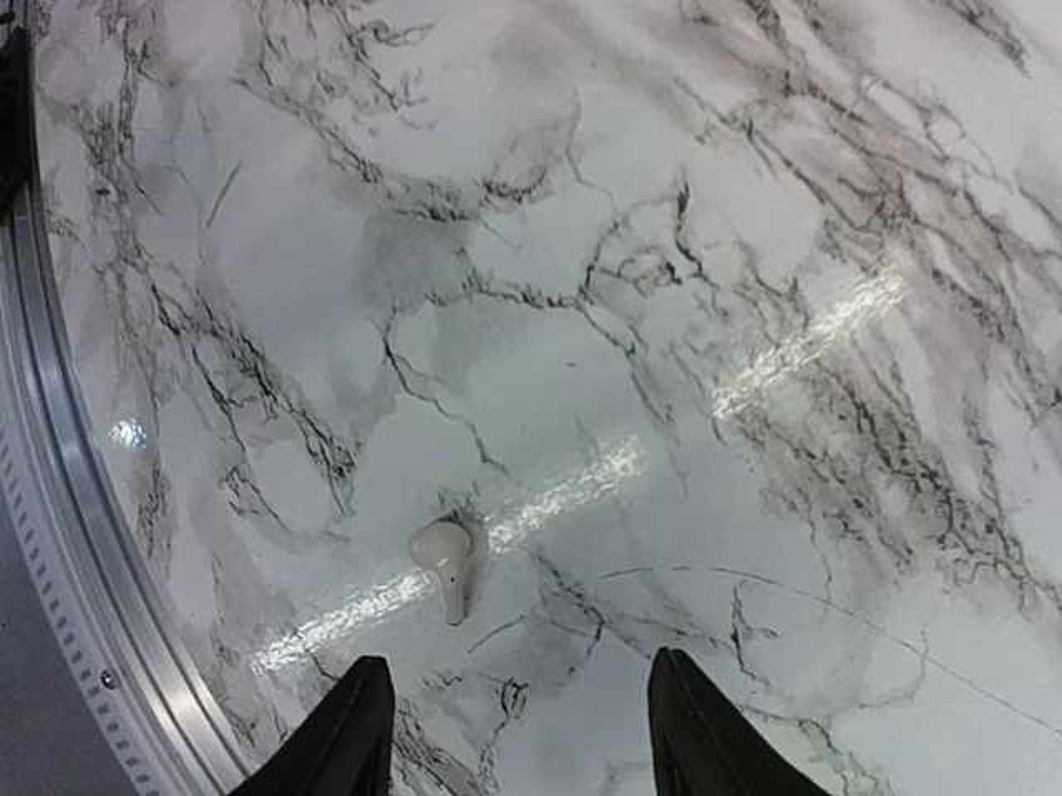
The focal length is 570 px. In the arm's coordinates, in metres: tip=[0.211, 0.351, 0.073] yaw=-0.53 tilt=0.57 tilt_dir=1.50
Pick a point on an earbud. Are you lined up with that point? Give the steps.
Earbud: pixel (445, 561)
Going straight down, the gripper lands at: (581, 590)
Error right in the image ≈ -0.041 m
Error up in the image ≈ 0.006 m
Image right, in the arm's axes = (cos(yaw), sin(yaw)) = (cos(-0.53), sin(-0.53)) = (0.863, -0.506)
Image up, in the arm's axes = (-sin(yaw), cos(yaw)) = (0.506, 0.863)
Move = error right × image right + error up × image up = -0.041 × (0.863, -0.506) + 0.006 × (0.506, 0.863) = (-0.032, 0.026) m
Goal = tip + move = (0.211, 0.351) + (-0.032, 0.026) = (0.179, 0.377) m
Length of the move = √((-0.032)² + 0.026²) = 0.041 m
Lined up (within 0.02 m)? 0.041 ≥ 0.02, so no
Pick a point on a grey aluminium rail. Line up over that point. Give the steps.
Grey aluminium rail: pixel (50, 498)
Going straight down, the gripper lands at: (581, 590)
Error right in the image ≈ -0.276 m
Error up in the image ≈ 0.008 m
Image right, in the arm's axes = (cos(yaw), sin(yaw)) = (cos(-0.53), sin(-0.53)) = (0.863, -0.506)
Image up, in the arm's axes = (-sin(yaw), cos(yaw)) = (0.506, 0.863)
Move = error right × image right + error up × image up = -0.276 × (0.863, -0.506) + 0.008 × (0.506, 0.863) = (-0.234, 0.147) m
Goal = tip + move = (0.211, 0.351) + (-0.234, 0.147) = (-0.023, 0.498) m
Length of the move = √((-0.234)² + 0.147²) = 0.276 m
Lined up before moving (within 0.02 m)? 0.276 ≥ 0.02, so no
